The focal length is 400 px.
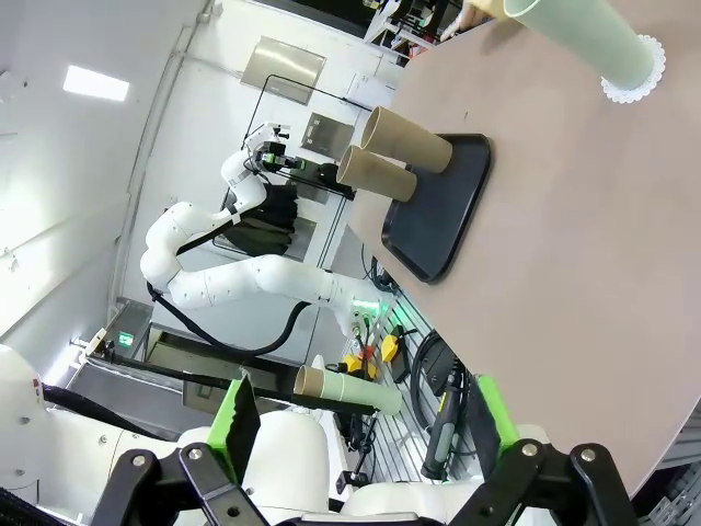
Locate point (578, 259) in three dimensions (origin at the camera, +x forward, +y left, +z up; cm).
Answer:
(36.5, -23.4, 1.8)

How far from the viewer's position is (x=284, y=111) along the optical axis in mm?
4138

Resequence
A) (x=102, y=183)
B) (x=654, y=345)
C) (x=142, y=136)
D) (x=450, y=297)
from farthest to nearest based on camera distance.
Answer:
(x=142, y=136)
(x=102, y=183)
(x=450, y=297)
(x=654, y=345)

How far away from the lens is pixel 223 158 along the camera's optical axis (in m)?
4.237

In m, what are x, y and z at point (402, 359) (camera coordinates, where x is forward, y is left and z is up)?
(0.958, -0.123, -0.207)

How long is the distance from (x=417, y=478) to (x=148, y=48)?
12.683 feet

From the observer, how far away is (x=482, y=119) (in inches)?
24.67

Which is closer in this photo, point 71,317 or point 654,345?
point 654,345

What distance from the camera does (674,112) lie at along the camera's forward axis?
0.264m

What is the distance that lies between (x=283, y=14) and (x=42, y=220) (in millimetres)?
3307

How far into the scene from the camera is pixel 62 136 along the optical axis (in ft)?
7.004

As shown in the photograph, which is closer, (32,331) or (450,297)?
(450,297)

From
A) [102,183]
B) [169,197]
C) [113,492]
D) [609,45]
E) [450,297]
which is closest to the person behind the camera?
[113,492]

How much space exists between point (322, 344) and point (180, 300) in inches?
135.58

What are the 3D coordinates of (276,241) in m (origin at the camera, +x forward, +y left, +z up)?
(4.304, 0.840, 0.379)

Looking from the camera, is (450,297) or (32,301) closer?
(450,297)

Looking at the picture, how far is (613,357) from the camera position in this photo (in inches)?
11.44

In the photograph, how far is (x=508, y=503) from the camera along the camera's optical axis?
2.88 inches

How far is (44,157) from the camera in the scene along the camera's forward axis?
1.989 meters

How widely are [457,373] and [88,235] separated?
362.8 centimetres

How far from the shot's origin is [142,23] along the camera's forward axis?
253.0cm

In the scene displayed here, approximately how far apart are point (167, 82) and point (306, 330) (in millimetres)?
3367

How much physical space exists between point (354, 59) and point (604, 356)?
4.540 meters
